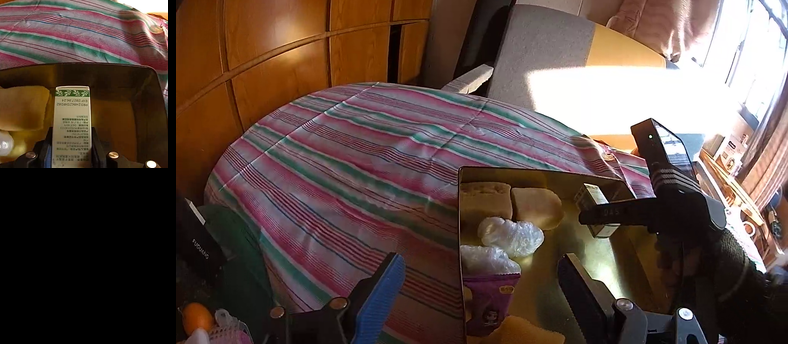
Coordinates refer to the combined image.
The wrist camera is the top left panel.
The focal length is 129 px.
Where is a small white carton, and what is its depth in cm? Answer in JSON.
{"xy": [71, 128], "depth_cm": 9.8}
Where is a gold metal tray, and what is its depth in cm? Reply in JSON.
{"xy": [161, 109], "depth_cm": 10.5}
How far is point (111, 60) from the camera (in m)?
0.19
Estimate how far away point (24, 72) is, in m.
0.15
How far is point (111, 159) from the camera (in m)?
0.07
